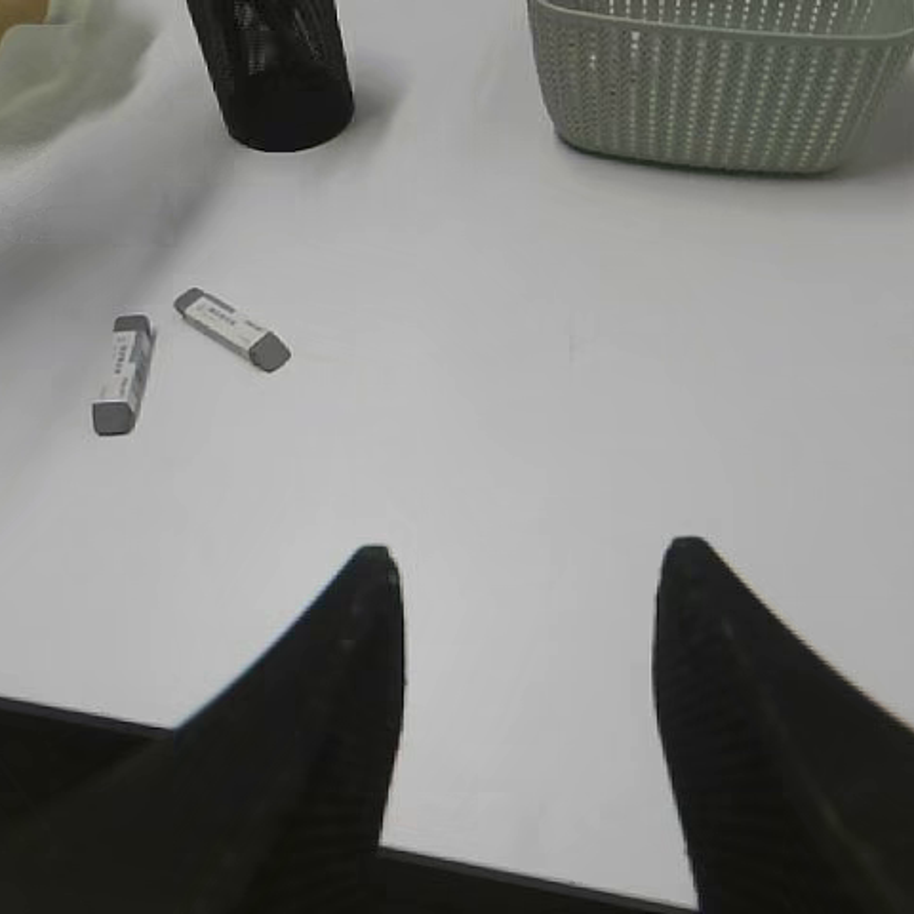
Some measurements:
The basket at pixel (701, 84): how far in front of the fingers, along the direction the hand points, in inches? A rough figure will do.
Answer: 15
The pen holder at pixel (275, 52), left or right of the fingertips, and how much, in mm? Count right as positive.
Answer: -125
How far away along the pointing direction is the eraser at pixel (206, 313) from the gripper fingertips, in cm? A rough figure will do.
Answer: 33
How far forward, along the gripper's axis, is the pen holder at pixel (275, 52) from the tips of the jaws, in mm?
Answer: 425
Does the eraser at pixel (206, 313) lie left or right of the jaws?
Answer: left
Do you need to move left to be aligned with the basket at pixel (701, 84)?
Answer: No
